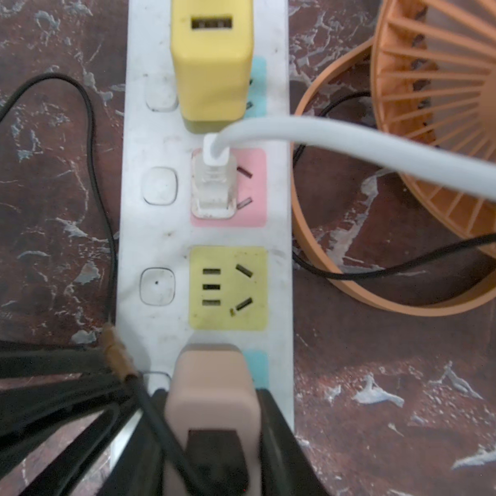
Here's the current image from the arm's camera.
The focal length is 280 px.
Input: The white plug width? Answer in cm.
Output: 1.8
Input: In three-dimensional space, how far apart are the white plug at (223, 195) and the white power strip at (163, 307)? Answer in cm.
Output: 5.2
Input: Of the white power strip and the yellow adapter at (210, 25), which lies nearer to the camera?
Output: yellow adapter
